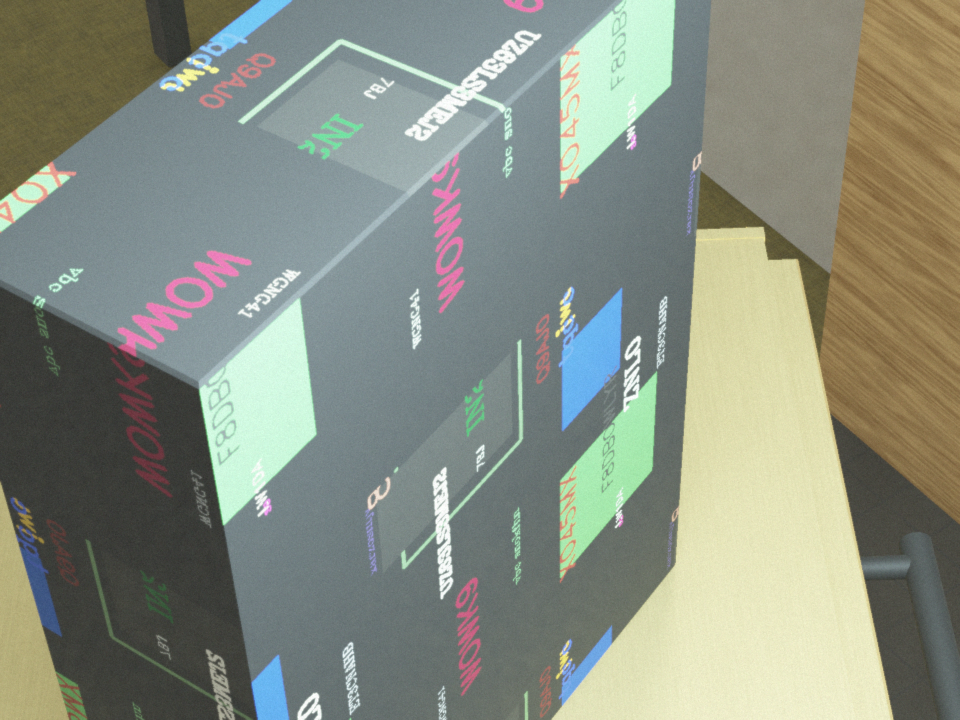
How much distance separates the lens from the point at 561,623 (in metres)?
0.531

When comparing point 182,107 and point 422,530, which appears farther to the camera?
point 422,530

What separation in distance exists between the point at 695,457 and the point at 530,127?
238 millimetres

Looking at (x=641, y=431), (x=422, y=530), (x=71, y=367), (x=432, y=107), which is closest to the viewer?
(x=71, y=367)

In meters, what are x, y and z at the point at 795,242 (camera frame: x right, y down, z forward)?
(0.410, -0.153, 2.652)

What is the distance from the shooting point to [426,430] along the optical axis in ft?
1.375

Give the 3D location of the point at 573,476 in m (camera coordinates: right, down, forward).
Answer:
(0.023, 0.028, 0.497)

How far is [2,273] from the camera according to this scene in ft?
1.186

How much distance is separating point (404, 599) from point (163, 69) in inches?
102.83

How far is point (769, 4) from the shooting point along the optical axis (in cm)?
247.5

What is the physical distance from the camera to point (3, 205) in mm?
375

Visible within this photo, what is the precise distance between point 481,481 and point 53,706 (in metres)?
0.176

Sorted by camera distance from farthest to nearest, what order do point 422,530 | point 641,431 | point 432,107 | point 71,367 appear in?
point 641,431
point 422,530
point 432,107
point 71,367

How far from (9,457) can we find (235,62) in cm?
9.0

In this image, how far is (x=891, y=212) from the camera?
3.983 ft

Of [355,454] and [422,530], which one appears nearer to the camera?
[355,454]

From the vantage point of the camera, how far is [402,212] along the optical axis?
1.229ft

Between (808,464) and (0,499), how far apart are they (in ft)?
0.811

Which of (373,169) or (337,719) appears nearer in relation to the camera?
(373,169)

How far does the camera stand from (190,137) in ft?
1.271

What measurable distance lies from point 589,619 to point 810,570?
0.259 ft

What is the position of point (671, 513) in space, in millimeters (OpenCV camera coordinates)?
(54, 43, 571)

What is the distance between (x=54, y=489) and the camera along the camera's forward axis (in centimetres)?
39.8
